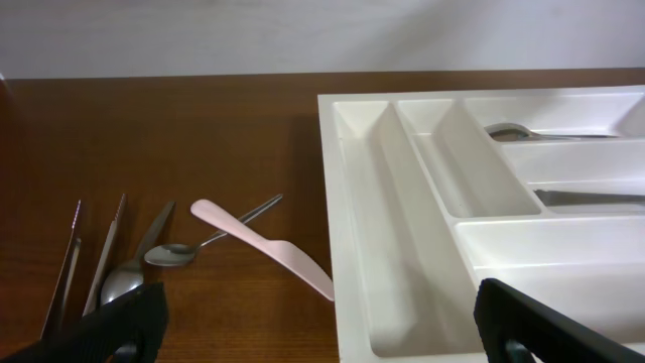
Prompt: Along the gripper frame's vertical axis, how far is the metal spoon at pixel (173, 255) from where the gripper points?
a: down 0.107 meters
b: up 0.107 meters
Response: a

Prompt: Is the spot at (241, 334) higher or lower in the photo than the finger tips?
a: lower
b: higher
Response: a

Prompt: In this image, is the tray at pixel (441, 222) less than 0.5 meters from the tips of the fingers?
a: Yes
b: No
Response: a

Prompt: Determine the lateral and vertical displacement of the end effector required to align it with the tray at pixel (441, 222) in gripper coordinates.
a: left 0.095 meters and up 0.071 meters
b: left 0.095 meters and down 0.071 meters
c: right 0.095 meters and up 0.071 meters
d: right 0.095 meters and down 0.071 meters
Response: d

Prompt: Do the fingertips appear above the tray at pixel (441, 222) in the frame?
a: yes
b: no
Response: b

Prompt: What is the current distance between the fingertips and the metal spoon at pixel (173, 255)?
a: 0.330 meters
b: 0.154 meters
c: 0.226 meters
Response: c

